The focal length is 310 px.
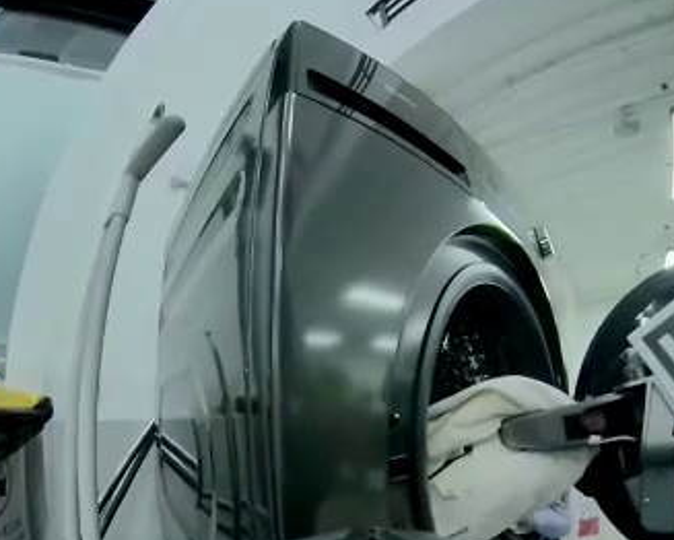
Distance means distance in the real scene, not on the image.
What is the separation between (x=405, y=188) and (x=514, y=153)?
9.934 ft

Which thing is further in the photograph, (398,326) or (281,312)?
(398,326)

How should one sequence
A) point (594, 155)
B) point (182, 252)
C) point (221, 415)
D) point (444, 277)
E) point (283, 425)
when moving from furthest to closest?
point (594, 155) → point (182, 252) → point (444, 277) → point (221, 415) → point (283, 425)

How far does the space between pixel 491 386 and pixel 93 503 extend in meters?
0.39

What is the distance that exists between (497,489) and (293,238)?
0.786 feet

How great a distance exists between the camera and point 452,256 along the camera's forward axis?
0.934ft

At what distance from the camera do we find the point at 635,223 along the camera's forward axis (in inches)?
124.52

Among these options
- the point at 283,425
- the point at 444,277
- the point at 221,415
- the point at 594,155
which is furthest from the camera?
the point at 594,155

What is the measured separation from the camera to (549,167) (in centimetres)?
272.4

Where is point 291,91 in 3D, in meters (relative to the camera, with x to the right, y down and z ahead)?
(-0.031, -0.121, 0.212)

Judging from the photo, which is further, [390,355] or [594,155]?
[594,155]

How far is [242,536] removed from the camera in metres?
0.13

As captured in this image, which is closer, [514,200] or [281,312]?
[281,312]

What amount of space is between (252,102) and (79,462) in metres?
0.36

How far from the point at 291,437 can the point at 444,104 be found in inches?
106.57

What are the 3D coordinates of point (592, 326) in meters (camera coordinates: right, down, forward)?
(4.757, 0.736, 4.734)

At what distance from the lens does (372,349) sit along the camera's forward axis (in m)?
0.17

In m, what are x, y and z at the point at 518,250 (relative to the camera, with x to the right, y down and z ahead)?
(0.233, -0.037, 0.380)

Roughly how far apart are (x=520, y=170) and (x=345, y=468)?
339.4cm

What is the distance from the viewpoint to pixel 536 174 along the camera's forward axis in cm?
282.9

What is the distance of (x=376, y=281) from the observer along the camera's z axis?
189 millimetres

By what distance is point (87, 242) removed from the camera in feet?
2.38

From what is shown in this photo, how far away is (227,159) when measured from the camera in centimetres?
28.5
